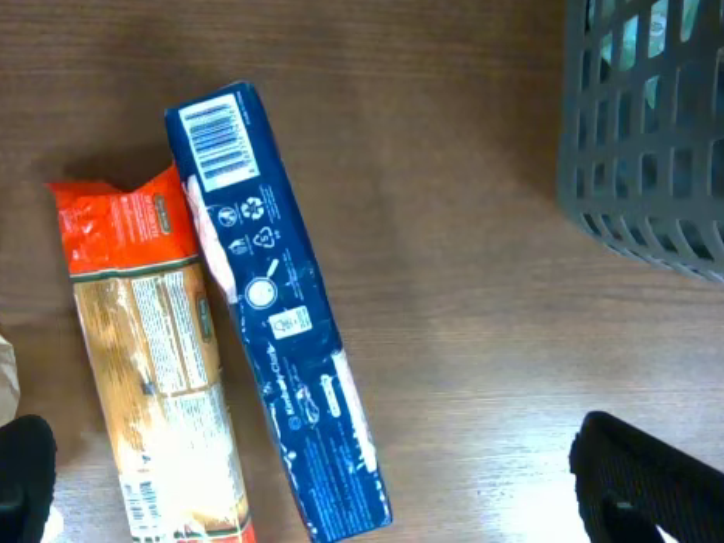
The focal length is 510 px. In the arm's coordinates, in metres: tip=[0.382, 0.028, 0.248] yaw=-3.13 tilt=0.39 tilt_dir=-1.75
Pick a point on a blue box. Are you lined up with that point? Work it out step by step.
Blue box: at (233, 177)
Going straight down, the gripper lands at: (301, 301)
Gap right in the image ≈ -0.036 m
Gap up in the image ≈ 0.067 m
Image right, in the arm's axes = (cos(yaw), sin(yaw)) = (cos(-3.13), sin(-3.13)) = (-1.000, -0.012)
Image up, in the arm's axes = (-sin(yaw), cos(yaw)) = (0.012, -1.000)
Move = gap right × image right + gap up × image up = -0.036 × (-1.000, -0.012) + 0.067 × (0.012, -1.000) = (0.037, -0.067) m
Goal = tip + move = (0.382, 0.028) + (0.037, -0.067) = (0.419, -0.039) m
Distance to move = √(0.037² + (-0.067)²) = 0.077 m
Lined up (within 0.02 m)? 0.077 ≥ 0.02, so no
